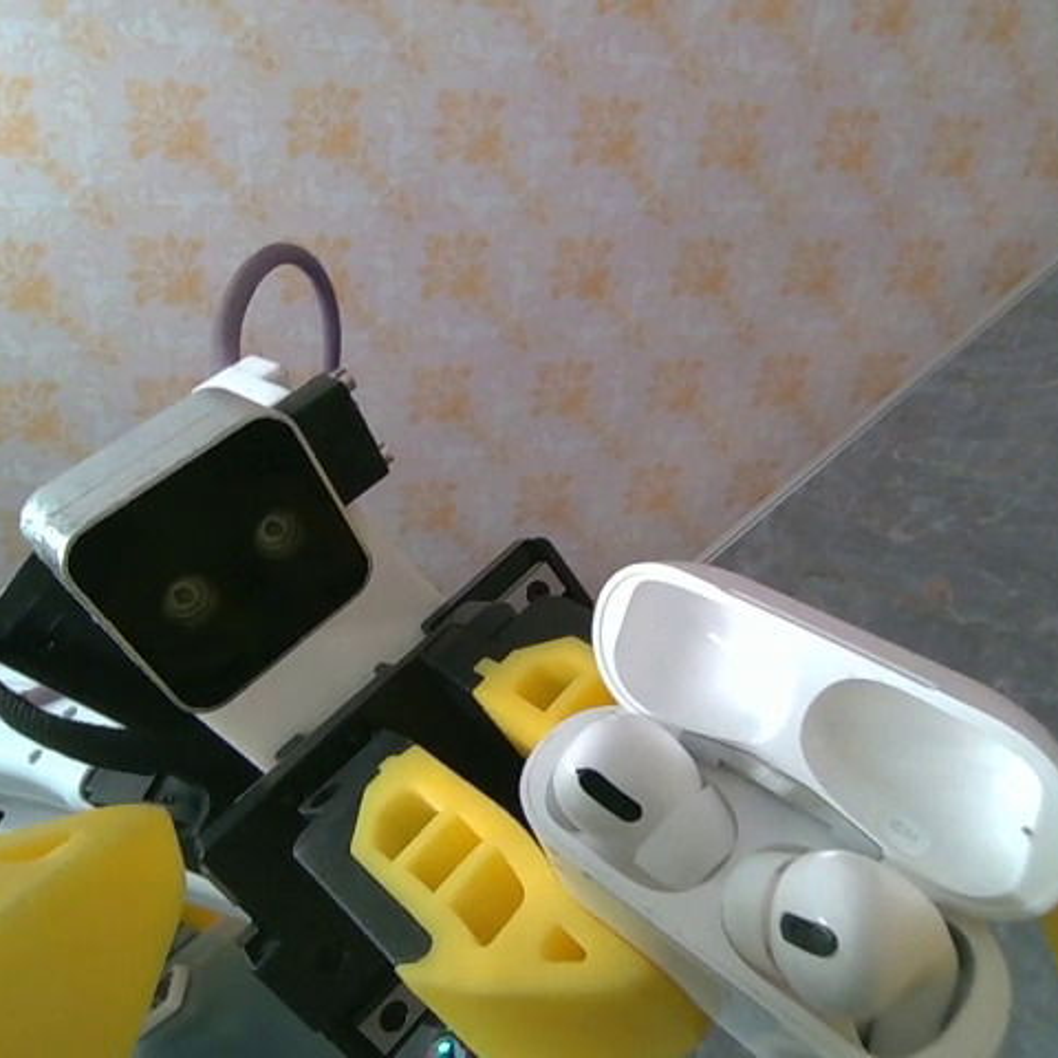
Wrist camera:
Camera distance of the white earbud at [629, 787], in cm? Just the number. 9.5
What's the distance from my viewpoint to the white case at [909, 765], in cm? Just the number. 8.9
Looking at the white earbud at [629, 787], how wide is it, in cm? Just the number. 1.4
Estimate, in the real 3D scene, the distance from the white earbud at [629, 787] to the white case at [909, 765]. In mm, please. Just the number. 30
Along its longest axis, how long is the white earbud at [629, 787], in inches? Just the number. 0.8
